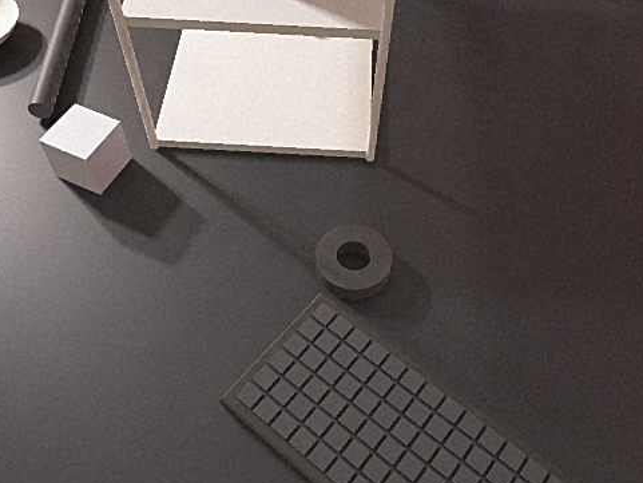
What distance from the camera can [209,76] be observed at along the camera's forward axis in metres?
0.746

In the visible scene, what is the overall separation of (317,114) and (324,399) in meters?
0.322

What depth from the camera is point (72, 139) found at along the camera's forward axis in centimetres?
63.1

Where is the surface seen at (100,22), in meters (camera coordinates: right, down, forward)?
(-0.276, -0.274, 0.811)

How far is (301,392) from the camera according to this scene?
543 mm

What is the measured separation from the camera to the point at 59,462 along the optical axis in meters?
0.523

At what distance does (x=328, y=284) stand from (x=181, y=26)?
0.263 m

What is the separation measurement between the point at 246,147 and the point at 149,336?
0.227 metres

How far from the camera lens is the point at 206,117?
2.337 feet

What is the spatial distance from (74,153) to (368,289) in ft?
1.007

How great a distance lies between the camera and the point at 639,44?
80.9cm

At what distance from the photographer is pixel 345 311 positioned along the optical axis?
1.916 ft

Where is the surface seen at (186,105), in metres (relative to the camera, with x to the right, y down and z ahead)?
(-0.150, -0.151, 0.721)

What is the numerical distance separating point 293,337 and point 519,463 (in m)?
0.205

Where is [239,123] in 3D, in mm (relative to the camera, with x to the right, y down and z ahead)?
(-89, -128, 708)

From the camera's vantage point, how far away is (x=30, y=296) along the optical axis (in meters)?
0.601

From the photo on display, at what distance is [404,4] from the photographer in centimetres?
84.3
